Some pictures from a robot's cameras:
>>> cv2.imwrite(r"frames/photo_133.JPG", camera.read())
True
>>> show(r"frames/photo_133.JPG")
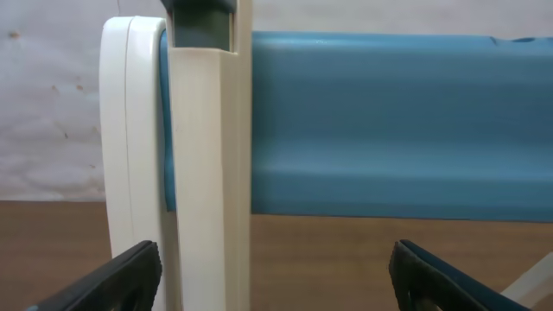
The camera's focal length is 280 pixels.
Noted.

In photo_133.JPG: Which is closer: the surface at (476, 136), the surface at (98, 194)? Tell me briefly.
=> The surface at (476, 136), it seems.
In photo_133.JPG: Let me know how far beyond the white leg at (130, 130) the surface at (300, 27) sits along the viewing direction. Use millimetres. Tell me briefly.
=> Depth difference is 247 mm.
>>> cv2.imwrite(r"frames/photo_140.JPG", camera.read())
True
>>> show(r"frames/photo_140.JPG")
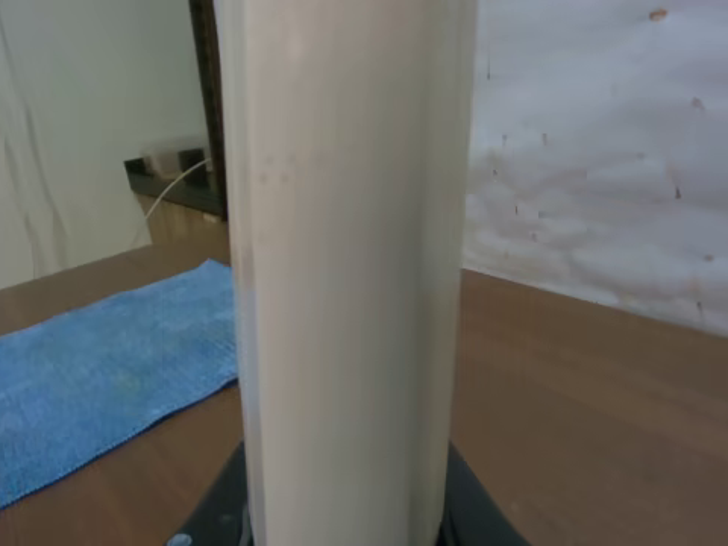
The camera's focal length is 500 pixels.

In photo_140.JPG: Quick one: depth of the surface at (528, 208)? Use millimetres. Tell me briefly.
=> Approximately 509 mm.
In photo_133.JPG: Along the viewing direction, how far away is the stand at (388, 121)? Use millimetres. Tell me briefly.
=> I'd estimate 114 mm.
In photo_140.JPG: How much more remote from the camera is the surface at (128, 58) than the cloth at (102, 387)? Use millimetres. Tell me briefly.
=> The surface at (128, 58) is farther by 1033 mm.
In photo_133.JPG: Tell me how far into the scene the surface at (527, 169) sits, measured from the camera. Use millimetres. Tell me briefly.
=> It's about 115 mm away.
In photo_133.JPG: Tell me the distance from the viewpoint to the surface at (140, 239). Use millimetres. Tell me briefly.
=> Looks like 119 mm.
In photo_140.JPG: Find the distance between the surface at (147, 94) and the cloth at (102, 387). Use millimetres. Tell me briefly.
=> 1348 mm
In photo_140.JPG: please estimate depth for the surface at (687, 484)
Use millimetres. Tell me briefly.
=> 281 mm from the camera.
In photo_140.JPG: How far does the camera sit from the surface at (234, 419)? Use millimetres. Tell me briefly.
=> Depth: 372 mm.
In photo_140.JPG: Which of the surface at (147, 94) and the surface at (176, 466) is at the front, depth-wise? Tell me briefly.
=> The surface at (176, 466), I think.
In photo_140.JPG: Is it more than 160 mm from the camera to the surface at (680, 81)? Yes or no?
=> yes
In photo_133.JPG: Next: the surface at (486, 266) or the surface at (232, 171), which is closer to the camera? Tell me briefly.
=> The surface at (232, 171) is closest.
